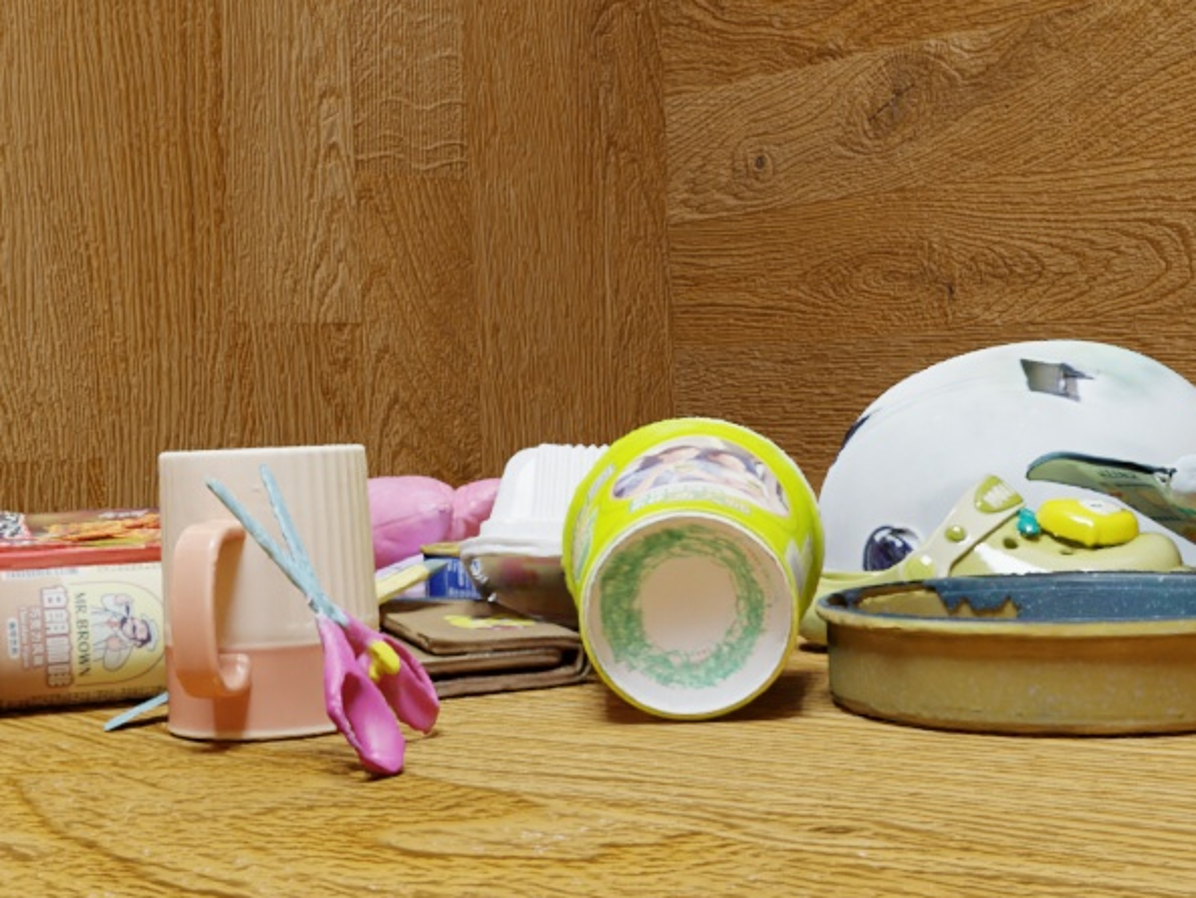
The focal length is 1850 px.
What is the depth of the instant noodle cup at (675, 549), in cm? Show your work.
Edge pixels: (690, 417), (690, 719)
Actual size across the line of sight ≈ 11.8 cm
Apparent size = 719 - 417 = 302 px
Depth = focal length × actual size / apparent size = 1850 × 11.8 / 302 = 72.3 cm
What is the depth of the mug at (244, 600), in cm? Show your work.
Edge pixels: (268, 447), (268, 739)
Actual size across the line of sight ≈ 11.0 cm
Apparent size = 739 - 447 = 292 px
Depth = focal length × actual size / apparent size = 1850 × 11.0 / 292 = 69.7 cm
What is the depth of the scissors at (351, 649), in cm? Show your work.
Edge pixels: (207, 481), (404, 745)
Actual size across the line of sight ≈ 11.1 cm
Apparent size = √((404 - 207)² + (745 - 481)²) = 329 px
Depth = focal length × actual size / apparent size = 1850 × 11.1 / 329 = 62.4 cm
